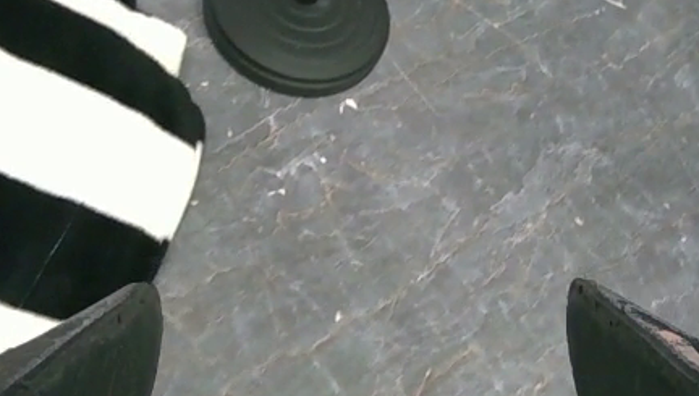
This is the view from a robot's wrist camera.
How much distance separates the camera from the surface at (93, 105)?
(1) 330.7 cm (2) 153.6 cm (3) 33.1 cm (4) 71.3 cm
3
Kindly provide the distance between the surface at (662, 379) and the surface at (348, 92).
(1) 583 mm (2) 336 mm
2
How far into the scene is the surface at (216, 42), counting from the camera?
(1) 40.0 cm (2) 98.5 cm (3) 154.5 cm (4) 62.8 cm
1
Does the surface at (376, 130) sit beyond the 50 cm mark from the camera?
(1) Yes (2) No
2
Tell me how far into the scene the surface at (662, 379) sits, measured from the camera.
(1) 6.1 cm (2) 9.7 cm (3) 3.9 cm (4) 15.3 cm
2
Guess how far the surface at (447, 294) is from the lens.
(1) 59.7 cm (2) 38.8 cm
2
